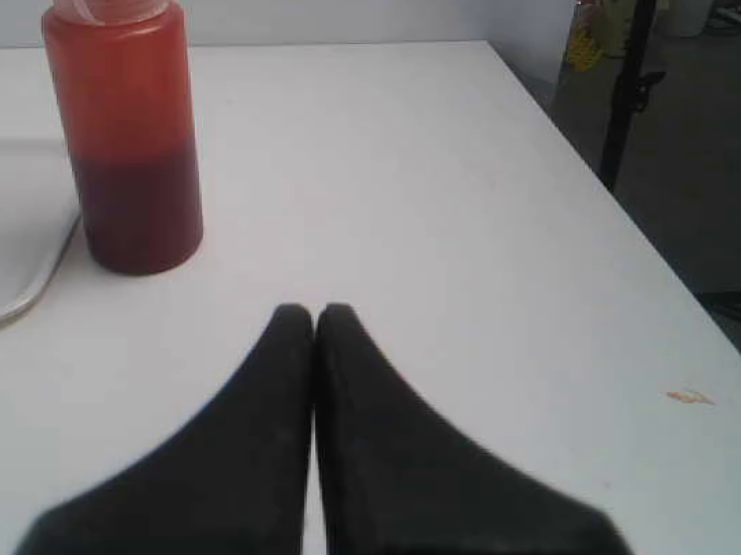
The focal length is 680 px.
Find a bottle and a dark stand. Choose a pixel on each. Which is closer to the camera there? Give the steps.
Bottle: at (126, 116), depth ≈ 33.8 cm
Dark stand: at (638, 35), depth ≈ 70.8 cm
Comparison: 33.8 < 70.8
Closer: bottle
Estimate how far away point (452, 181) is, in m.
0.487
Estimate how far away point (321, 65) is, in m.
0.666
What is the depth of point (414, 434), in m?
0.075
